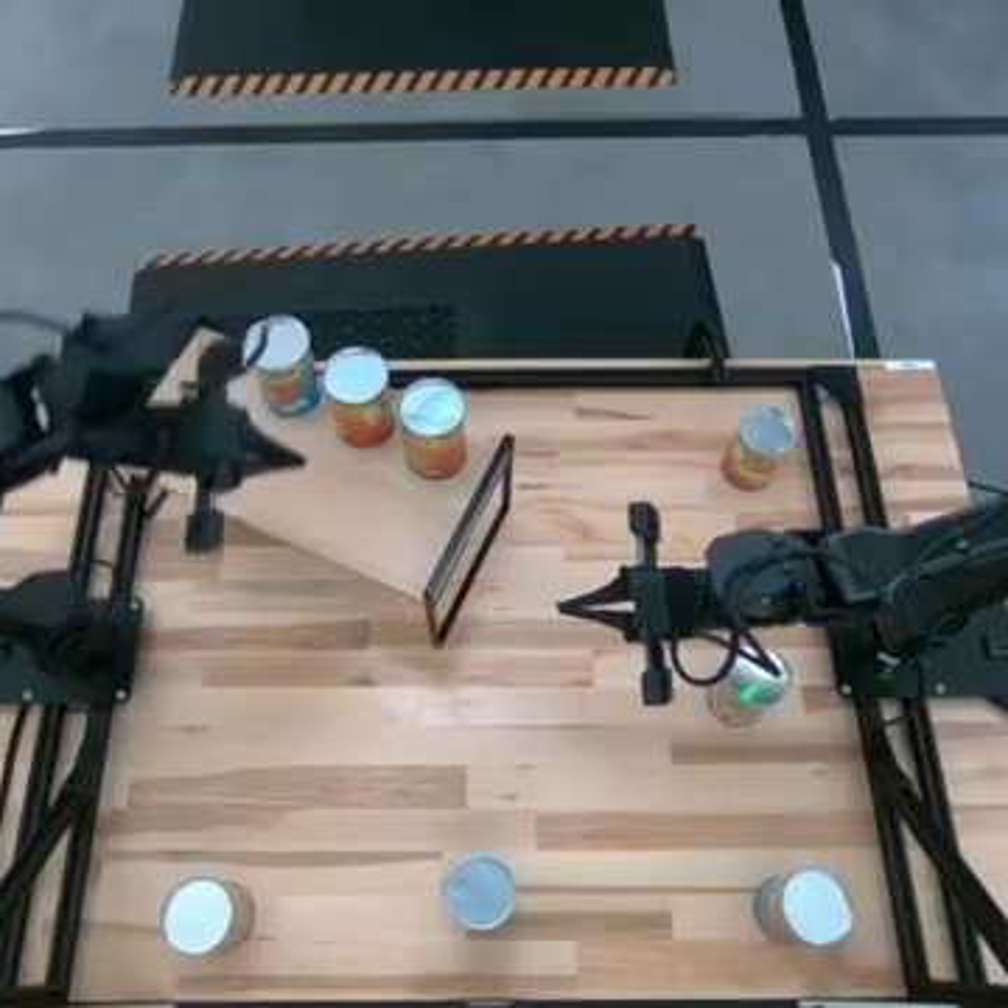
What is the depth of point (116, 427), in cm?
71.6
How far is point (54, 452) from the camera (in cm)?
67.5
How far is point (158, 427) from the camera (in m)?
0.733
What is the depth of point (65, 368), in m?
0.657
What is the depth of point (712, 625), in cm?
78.0
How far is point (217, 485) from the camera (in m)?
0.766
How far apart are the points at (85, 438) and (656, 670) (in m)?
0.511
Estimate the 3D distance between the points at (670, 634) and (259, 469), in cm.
38.1
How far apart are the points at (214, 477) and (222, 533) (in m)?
0.049
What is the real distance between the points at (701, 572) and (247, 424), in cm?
41.5
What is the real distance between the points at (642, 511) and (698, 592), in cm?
8.7
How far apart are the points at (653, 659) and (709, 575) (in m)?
0.093
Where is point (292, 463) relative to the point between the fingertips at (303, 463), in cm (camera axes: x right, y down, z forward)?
-0.8, 0.1, -1.4
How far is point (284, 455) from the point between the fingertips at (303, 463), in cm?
2.5
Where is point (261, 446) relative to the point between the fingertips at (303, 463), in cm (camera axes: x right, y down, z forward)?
-3.1, -1.3, -3.3
